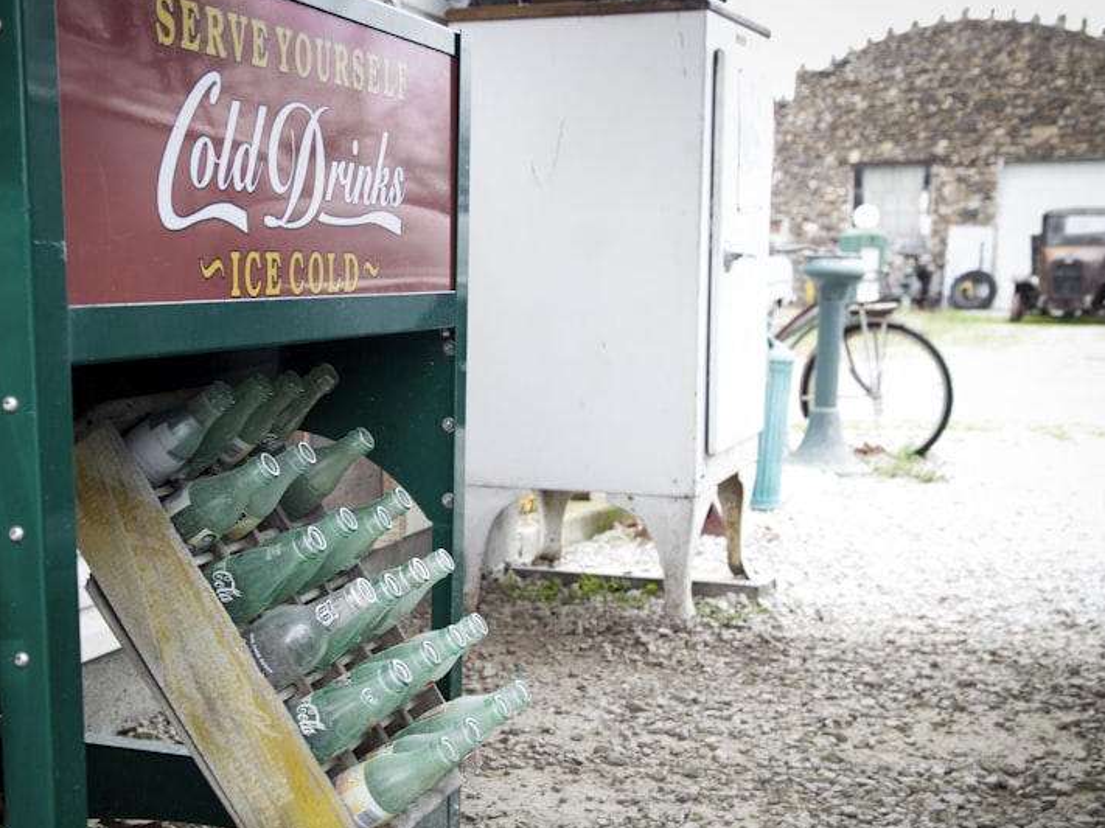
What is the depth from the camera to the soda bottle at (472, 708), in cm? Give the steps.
Edge pixels: (397, 736), (531, 695)
Real size across the view: about 20.5 cm
Size in the image = sqrt((531 - 397)^2 + (736 - 695)^2) = 140 px
Focal length: about 1380 px
Depth = focal length * real size / size in the image = 1380 * 20.5 / 140 = 202.1 cm
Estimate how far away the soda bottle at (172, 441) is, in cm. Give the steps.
Edge pixels: (136, 465), (234, 396)
Real size across the view: about 16.5 cm
Size in the image = sqrt((234 - 136)^2 + (465 - 396)^2) = 120 px
Depth = focal length * real size / size in the image = 1380 * 16.5 / 120 = 189.8 cm
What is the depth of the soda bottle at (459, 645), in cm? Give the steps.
Edge pixels: (432, 676), (488, 624)
Real size across the view: about 11.4 cm
Size in the image = sqrt((488 - 432)^2 + (676 - 624)^2) = 76 px
Depth = focal length * real size / size in the image = 1380 * 11.4 / 76 = 207.0 cm
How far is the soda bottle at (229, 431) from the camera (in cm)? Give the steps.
Edge pixels: (264, 375), (181, 478)
Real size across the view: about 19.4 cm
Size in the image = sqrt((264 - 181)^2 + (478 - 375)^2) = 132 px
Depth = focal length * real size / size in the image = 1380 * 19.4 / 132 = 202.8 cm
